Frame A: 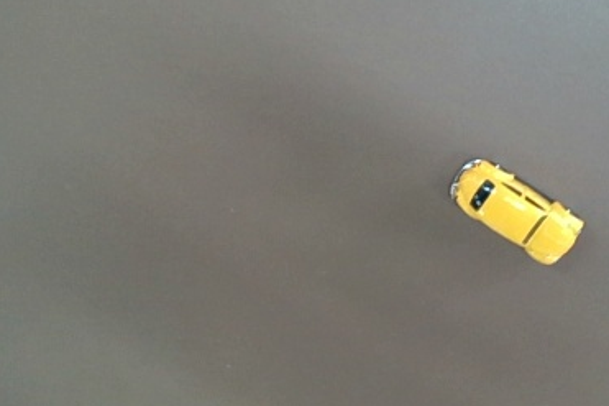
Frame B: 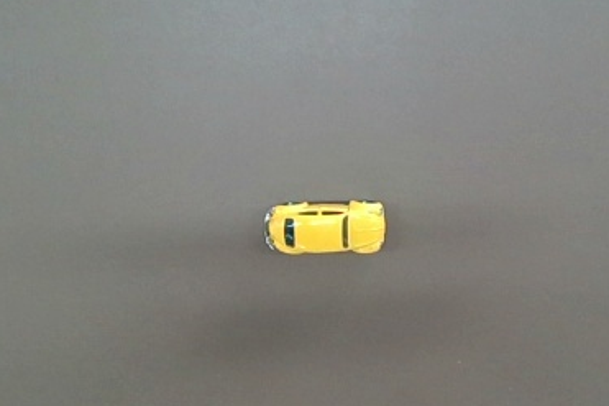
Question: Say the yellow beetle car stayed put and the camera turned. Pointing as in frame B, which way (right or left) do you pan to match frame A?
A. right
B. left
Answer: B

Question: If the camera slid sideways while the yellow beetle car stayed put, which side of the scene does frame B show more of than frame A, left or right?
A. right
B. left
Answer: A

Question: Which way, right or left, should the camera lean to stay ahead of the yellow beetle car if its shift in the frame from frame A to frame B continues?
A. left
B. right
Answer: A

